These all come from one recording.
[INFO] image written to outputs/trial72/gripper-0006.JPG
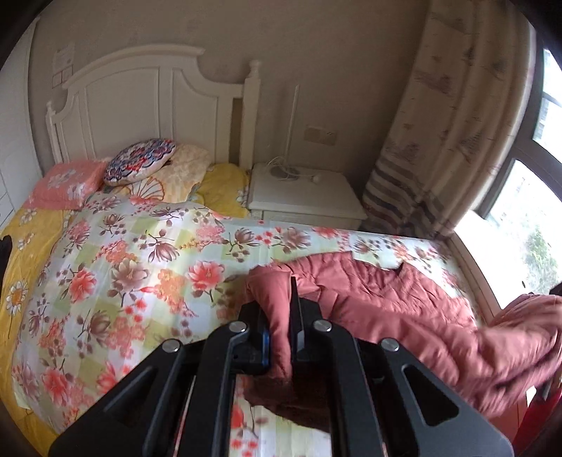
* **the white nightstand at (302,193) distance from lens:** 0.984 m
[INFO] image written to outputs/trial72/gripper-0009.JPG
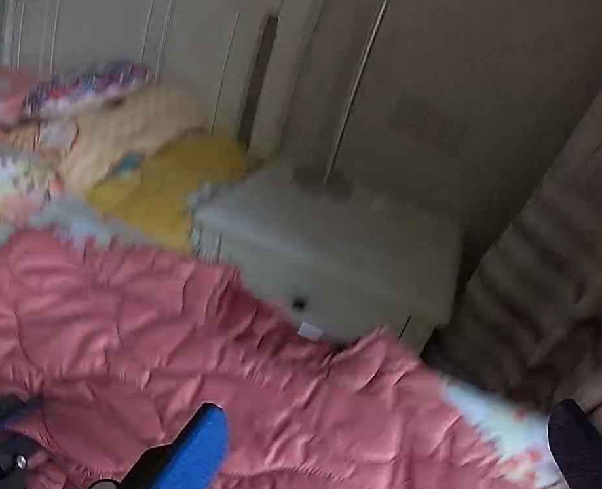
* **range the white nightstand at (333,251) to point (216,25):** 0.711 m
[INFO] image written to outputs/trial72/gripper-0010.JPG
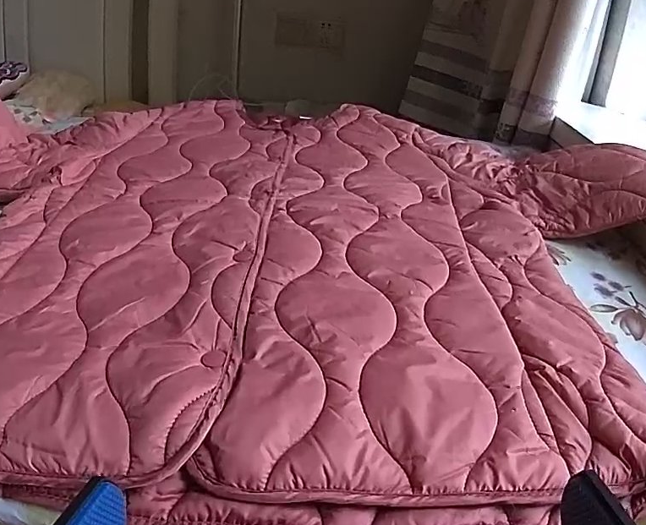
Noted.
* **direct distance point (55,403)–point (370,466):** 0.168 m
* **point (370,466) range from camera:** 0.234 m
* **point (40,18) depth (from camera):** 1.189 m
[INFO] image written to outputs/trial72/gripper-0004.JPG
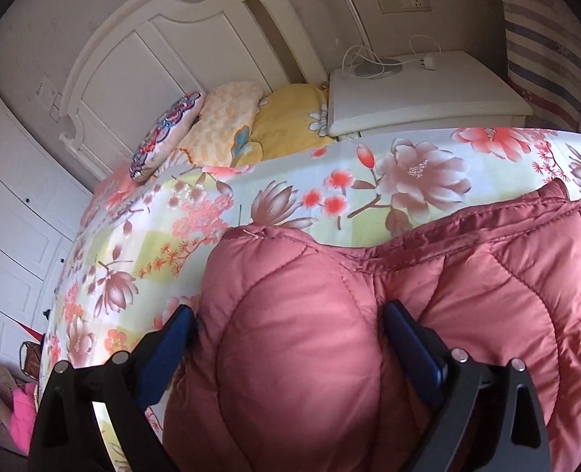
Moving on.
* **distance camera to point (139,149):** 0.680 m
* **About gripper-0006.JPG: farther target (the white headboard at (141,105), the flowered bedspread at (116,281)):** the white headboard
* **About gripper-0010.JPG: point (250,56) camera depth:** 1.337 m
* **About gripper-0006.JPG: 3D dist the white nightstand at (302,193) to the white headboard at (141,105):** 0.979 m
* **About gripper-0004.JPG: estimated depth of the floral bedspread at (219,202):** 0.250 m
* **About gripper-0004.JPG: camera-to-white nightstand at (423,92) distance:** 0.442 m
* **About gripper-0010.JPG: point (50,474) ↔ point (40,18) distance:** 1.413 m
